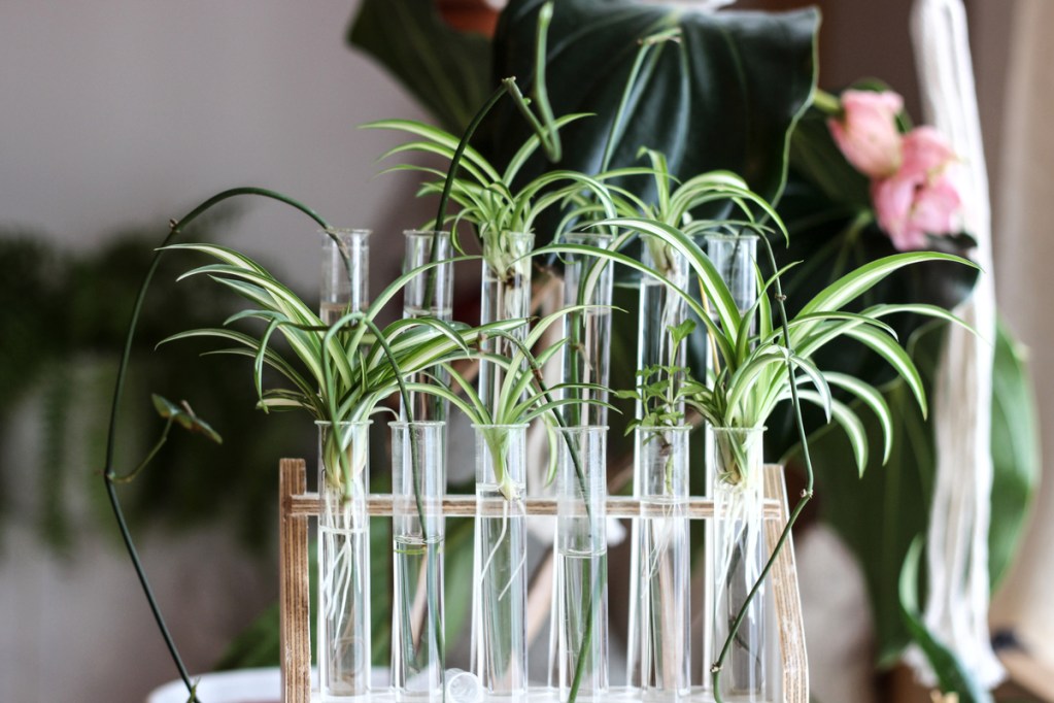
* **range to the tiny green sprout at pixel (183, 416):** 0.746m
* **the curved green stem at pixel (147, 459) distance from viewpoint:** 0.724m
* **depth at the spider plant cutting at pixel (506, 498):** 0.790m
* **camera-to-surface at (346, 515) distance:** 0.771m
